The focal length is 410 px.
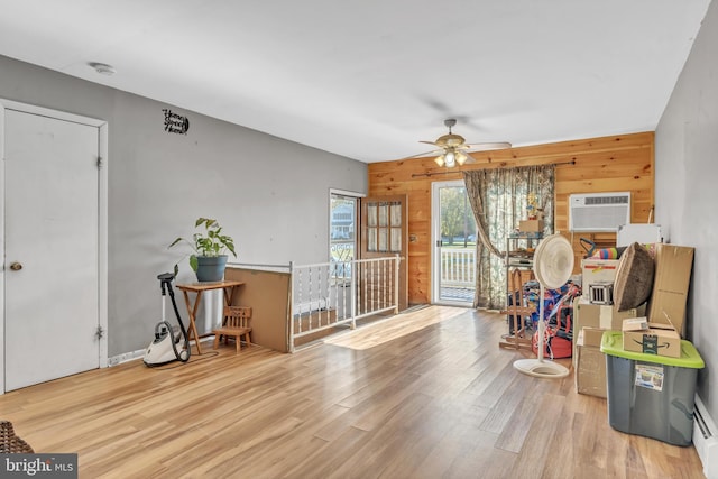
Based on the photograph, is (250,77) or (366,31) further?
(250,77)

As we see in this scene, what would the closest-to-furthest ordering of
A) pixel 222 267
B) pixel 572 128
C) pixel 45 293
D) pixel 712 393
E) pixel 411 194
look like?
pixel 712 393 → pixel 45 293 → pixel 222 267 → pixel 572 128 → pixel 411 194

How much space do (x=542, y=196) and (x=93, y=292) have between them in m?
5.44

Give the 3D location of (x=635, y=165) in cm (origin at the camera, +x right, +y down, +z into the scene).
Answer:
(352, -94, 521)

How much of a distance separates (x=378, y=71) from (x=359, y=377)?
8.13 feet

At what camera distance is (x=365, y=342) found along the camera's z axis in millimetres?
4449

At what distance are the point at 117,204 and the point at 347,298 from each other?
13.0 feet

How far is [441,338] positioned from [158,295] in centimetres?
301

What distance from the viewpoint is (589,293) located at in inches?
130

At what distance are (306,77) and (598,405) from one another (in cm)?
330

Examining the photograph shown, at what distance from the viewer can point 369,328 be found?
5.16 m

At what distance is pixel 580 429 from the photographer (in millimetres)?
2496

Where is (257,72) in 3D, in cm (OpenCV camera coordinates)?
(-81, -134, 327)

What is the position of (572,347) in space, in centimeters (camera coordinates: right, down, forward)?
(205, 103, 392)

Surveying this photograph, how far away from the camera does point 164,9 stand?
7.72ft

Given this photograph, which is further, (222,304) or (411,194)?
(411,194)

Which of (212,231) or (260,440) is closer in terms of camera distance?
(260,440)

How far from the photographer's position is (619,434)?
95.4 inches

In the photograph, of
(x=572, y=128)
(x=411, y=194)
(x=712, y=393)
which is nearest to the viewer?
(x=712, y=393)

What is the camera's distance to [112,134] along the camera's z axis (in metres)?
3.65

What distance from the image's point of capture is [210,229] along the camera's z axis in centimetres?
450

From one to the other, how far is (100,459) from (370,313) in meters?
3.79

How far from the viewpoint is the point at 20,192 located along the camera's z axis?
3.10 meters
